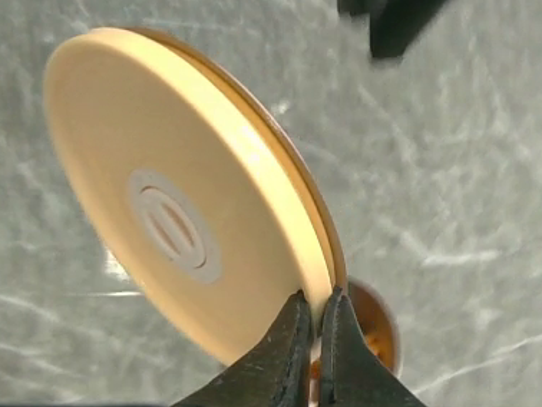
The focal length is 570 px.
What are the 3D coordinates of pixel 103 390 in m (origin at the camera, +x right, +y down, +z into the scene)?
(-0.114, 0.128, 0.393)

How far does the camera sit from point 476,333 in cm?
53.6

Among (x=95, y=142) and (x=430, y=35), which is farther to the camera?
(x=430, y=35)

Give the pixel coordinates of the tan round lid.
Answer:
[178, 227]

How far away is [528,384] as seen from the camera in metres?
0.55

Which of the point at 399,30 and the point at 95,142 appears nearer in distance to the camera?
the point at 95,142

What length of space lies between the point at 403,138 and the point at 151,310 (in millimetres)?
287

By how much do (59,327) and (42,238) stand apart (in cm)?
6.1

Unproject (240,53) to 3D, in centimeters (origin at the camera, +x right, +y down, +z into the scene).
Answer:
(-2.5, -12.6, 48.9)

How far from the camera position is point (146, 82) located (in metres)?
0.14

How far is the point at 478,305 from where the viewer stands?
1.780 feet

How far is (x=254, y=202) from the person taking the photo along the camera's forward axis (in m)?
0.14

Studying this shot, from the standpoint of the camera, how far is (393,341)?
42.3 centimetres

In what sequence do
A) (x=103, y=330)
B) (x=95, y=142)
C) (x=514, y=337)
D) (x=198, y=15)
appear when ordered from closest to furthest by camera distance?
(x=95, y=142)
(x=103, y=330)
(x=198, y=15)
(x=514, y=337)

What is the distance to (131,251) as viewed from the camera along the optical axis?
209 mm

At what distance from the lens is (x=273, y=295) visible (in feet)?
0.51

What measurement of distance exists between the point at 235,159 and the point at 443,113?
0.49 metres
